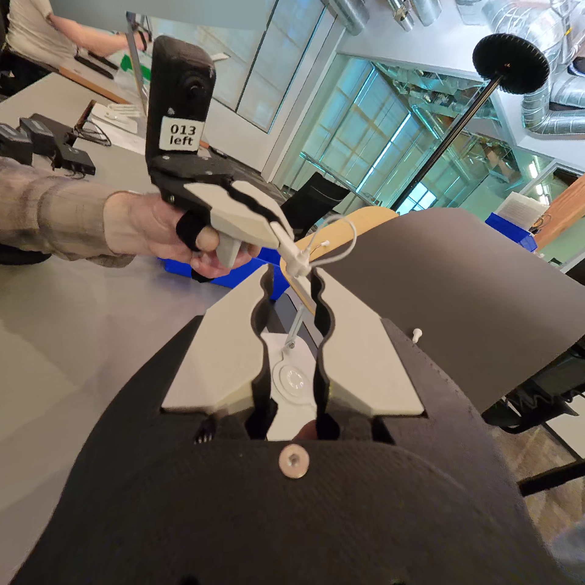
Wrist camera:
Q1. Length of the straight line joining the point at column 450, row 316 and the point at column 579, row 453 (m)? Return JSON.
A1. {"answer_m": 4.441}

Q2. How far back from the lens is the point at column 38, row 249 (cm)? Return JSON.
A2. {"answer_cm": 29.9}

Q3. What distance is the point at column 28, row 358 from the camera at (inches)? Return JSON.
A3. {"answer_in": 10.7}

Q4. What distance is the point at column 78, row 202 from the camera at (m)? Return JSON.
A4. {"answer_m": 0.271}

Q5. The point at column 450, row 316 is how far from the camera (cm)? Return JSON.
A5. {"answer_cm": 33.0}

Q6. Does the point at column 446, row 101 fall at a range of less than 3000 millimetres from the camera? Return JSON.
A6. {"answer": false}

